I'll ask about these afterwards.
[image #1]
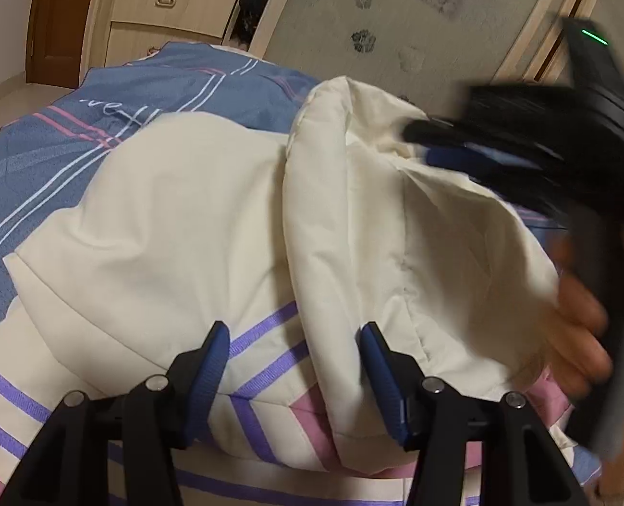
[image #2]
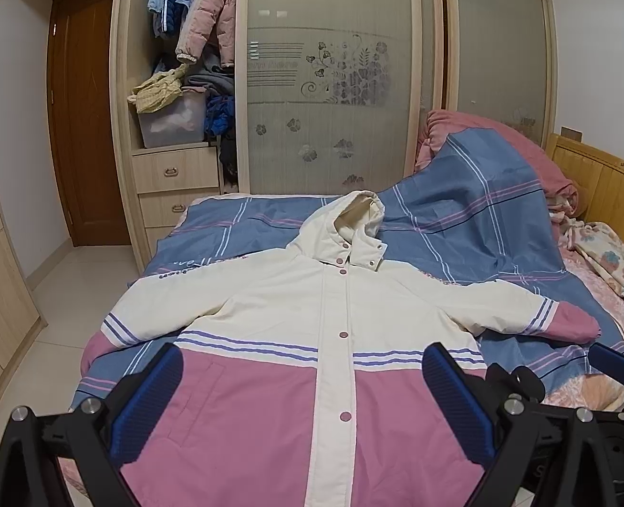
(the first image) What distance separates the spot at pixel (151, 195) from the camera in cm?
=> 11.5 centimeters
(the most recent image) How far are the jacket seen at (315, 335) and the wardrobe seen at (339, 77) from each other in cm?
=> 112.4 centimeters
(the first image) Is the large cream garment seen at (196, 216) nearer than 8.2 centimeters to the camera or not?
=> No
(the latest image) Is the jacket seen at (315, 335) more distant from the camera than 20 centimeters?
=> Yes
